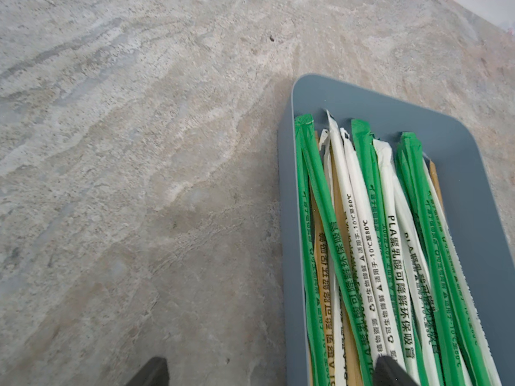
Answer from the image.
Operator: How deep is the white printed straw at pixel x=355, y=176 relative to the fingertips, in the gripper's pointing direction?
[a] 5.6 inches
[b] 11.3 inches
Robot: a
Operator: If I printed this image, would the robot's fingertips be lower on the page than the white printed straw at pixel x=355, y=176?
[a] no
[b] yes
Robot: b
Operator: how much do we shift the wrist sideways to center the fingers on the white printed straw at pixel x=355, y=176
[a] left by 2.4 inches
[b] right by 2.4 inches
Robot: b
